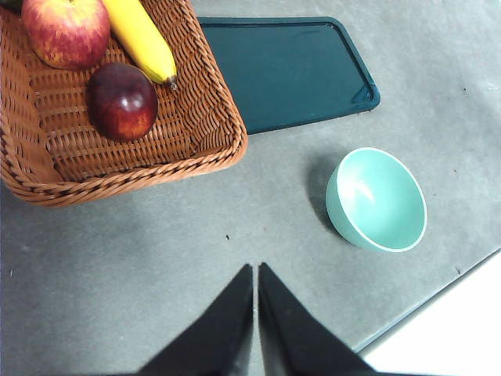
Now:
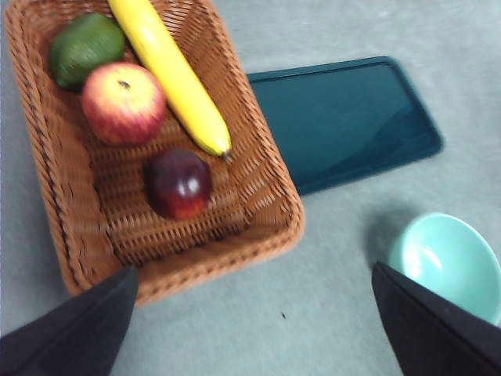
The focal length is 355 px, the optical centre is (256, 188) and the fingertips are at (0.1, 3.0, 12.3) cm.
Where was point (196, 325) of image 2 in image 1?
[140, 241]
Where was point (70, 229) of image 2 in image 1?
[6, 128]
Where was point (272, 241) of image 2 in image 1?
[214, 156]
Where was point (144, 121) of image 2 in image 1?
[87, 34]
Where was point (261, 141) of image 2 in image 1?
[206, 68]
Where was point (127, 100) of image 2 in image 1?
[69, 10]
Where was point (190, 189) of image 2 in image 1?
[133, 102]
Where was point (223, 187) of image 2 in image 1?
[169, 117]
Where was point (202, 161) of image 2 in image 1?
[147, 79]
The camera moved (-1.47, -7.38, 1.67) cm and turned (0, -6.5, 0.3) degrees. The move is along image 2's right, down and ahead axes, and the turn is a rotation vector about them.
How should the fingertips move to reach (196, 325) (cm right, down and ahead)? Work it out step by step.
Match in image 1: (140, 241)
Lens distortion: small
Corrected for the turn = (140, 241) rotated by (0, 6.5, -0.3) degrees = (183, 240)
Disparity in y = 240 - 325 = -85 px
Pixels from centre = 240 - 188 = 52 px
Depth = (focal length * move down - pixels from centre * move ahead) / disparity = (355 * (-7.38) - 52 * 1.67) / (-85) = (-2619.9 - 86.84) / (-85) = -2706.74 / (-85) = 31.8 cm
Right of the camera = (x - centre x) * depth / focal length = (196 - 256) * 31.8 / 355 = -5.4 cm
Down from the camera = (y - centre y) * depth / focal length = (325 - 188) * 31.8 / 355 = 12.3 cm
Offset = (right, down, depth) - fingertips = (-5.4, 12.3, 31.8) - (0.1, 3.0, 12.3) = (-5.5, 9.3, 19.5) cm
Between the fingers? no
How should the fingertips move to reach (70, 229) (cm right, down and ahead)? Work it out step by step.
Match in image 1: (6, 128)
Lens distortion: small
Corrected for the turn = (6, 128) rotated by (0, 6.5, -0.3) degrees = (62, 133)
Disparity in y = 133 - 229 = -96 px
Pixels from centre = 133 - 188 = -55 px
Depth = (focal length * move down - pixels from centre * move ahead) / disparity = (355 * (-7.38) - (-55) * 1.67) / (-96) = (-2619.9 - (-91.85)) / (-96) = -2528.05 / (-96) = 26.3 cm
Right of the camera = (x - centre x) * depth / focal length = (70 - 256) * 26.3 / 355 = -13.8 cm
Down from the camera = (y - centre y) * depth / focal length = (229 - 188) * 26.3 / 355 = 3.0 cm
Offset = (right, down, depth) - fingertips = (-13.8, 3.0, 26.3) - (0.1, 3.0, 12.3) = (-13.9, 0.0, 14.0) cm
Between the fingers? no
